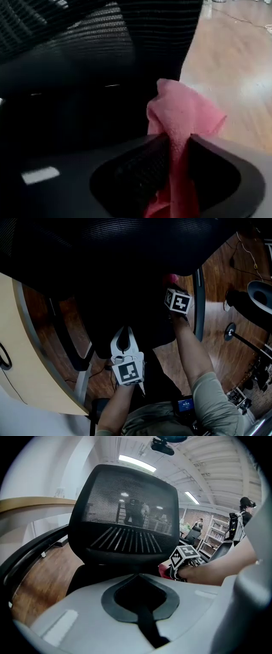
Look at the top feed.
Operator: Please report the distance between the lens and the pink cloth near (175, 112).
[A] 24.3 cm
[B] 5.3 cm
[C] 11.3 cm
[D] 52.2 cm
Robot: C
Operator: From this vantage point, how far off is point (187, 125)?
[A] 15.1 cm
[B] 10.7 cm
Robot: B
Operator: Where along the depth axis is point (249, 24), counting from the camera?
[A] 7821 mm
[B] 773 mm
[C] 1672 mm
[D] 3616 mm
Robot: B
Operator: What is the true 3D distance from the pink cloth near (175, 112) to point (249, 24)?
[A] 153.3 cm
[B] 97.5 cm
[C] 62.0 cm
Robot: A
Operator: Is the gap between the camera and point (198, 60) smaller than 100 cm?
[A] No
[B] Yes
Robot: B
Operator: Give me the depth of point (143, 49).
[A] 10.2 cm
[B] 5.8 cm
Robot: A
